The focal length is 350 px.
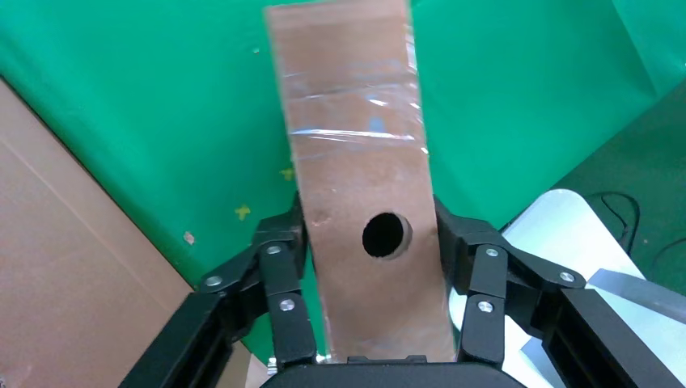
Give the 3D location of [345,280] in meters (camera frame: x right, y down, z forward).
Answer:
(0.001, 0.034, 0.145)

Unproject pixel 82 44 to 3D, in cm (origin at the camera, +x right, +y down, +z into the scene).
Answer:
(-22.0, -13.0, 29.3)

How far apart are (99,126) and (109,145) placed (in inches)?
0.72

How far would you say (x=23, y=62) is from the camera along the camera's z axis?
0.287m

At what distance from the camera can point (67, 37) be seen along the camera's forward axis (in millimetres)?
290

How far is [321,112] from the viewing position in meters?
0.137

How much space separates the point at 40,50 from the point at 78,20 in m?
0.039

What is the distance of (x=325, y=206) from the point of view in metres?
0.141

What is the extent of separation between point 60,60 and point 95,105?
0.140 ft

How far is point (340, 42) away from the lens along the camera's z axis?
0.134 meters

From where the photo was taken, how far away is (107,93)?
30.3cm

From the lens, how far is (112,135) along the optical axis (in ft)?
1.017

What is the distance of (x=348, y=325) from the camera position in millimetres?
147

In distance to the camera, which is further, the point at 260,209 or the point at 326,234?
the point at 260,209

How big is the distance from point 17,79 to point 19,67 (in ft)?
0.033

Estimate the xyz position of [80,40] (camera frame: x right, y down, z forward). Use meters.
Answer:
(-0.221, -0.133, 0.293)

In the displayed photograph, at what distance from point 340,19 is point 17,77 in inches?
12.30

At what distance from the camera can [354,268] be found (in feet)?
0.475

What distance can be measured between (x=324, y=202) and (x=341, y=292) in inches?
1.50
